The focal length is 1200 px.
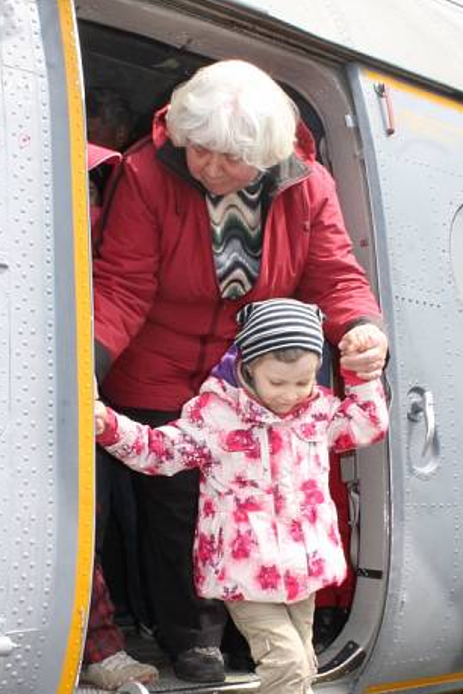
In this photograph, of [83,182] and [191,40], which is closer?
[83,182]

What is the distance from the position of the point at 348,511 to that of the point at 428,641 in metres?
0.44

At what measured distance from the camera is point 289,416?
2992 mm

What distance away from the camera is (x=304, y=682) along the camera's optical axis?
114 inches

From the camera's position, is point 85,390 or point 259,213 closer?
point 85,390

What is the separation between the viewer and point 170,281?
3219 millimetres

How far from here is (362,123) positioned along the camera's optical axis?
3.52 metres

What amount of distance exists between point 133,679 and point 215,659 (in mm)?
295

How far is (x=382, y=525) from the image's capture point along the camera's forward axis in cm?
337

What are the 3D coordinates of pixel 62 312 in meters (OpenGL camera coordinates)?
(-0.38, 0.08, -2.71)

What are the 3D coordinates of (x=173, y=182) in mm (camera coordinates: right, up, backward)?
(-152, 431, -3171)

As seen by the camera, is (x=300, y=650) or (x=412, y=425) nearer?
(x=300, y=650)

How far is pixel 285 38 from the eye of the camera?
135 inches

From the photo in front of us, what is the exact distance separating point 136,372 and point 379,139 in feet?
3.25

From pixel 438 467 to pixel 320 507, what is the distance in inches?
23.8

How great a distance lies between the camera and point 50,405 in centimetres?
266

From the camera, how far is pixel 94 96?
13.8 feet

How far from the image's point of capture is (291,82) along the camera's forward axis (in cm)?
366

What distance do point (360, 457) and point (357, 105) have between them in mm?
1025

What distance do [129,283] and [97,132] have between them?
1151 millimetres

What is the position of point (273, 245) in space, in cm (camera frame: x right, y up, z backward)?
(11, 27, -324)
